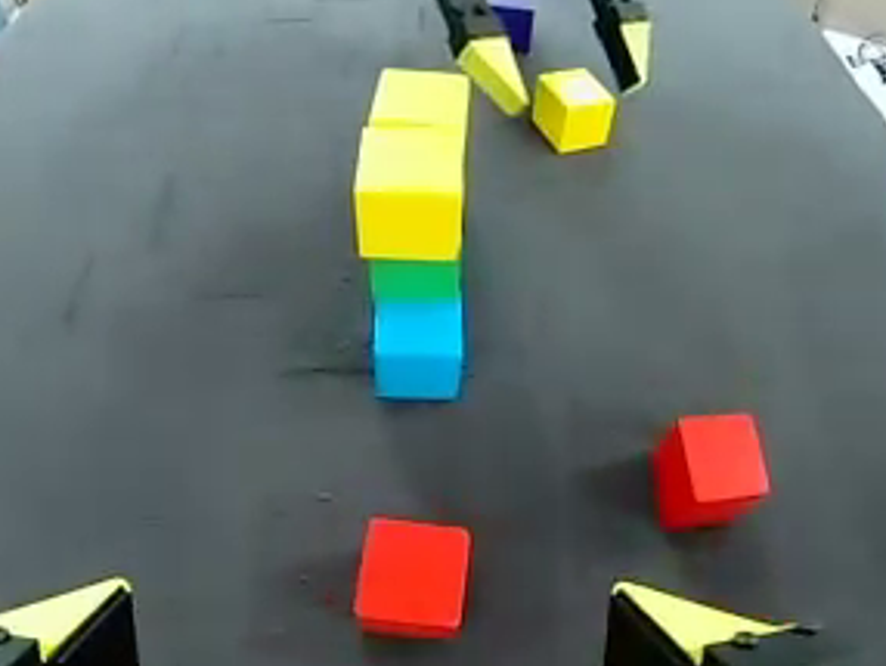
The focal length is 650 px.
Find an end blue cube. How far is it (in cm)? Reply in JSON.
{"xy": [416, 333], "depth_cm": 22.2}
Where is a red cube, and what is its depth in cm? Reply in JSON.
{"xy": [416, 565], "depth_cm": 18.1}
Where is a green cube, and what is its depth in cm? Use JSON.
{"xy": [394, 277], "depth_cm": 21.6}
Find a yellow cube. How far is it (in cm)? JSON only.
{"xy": [574, 106], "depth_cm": 28.9}
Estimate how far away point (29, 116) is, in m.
0.363
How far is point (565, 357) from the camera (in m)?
0.250
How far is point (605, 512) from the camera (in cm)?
21.5
